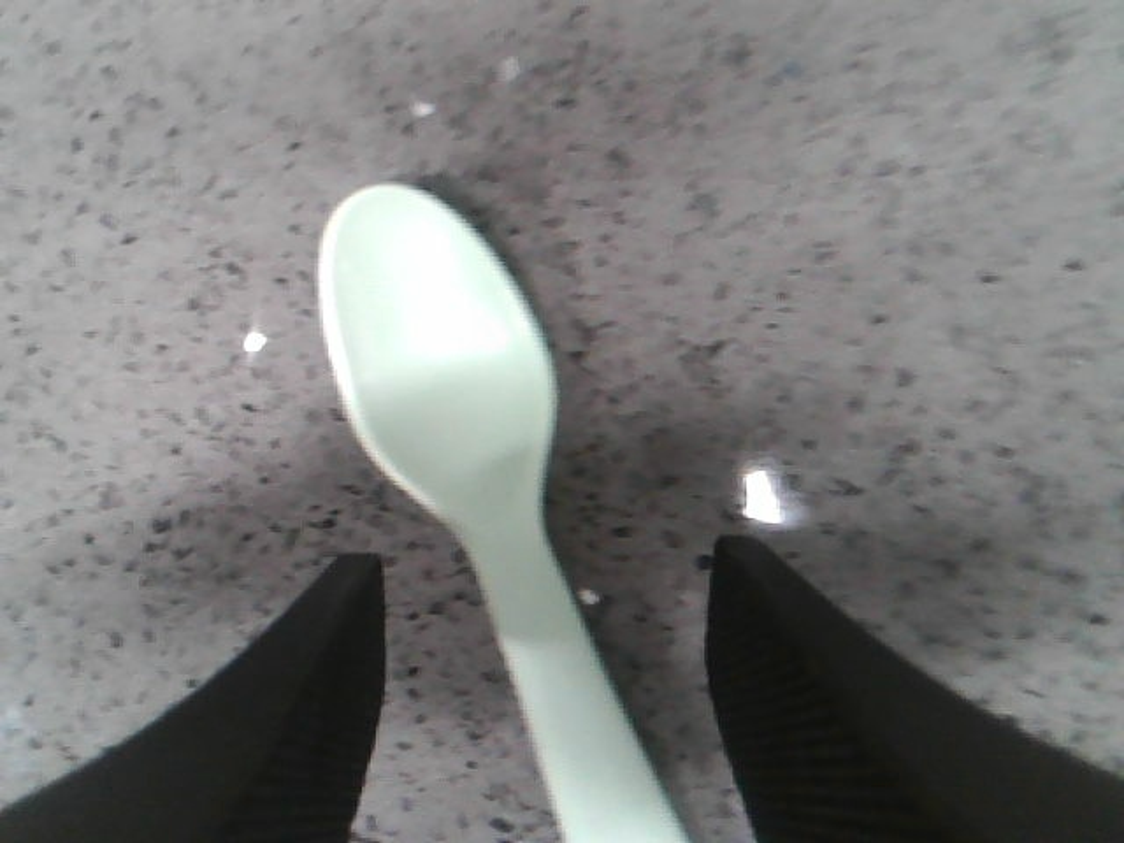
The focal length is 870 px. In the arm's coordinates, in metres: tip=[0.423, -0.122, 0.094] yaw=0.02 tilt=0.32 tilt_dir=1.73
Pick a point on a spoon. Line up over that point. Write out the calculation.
Spoon: at (448, 369)
Going straight down, the gripper lands at: (546, 574)
Offset right in the image ≈ -0.015 m
Offset up in the image ≈ 0.031 m
Image right, in the arm's axes = (cos(yaw), sin(yaw)) = (cos(0.02), sin(0.02)) = (1.000, 0.020)
Image up, in the arm's axes = (-sin(yaw), cos(yaw)) = (-0.020, 1.000)
Move = offset right × image right + offset up × image up = -0.015 × (1.000, 0.020) + 0.031 × (-0.020, 1.000) = (-0.016, 0.031) m
New position = tip + move = (0.423, -0.122) + (-0.016, 0.031) = (0.407, -0.091) m
Distance to move = √((-0.016)² + 0.031²) = 0.035 m
Already lined up (within 0.02 m)? 0.035 ≥ 0.02, so no
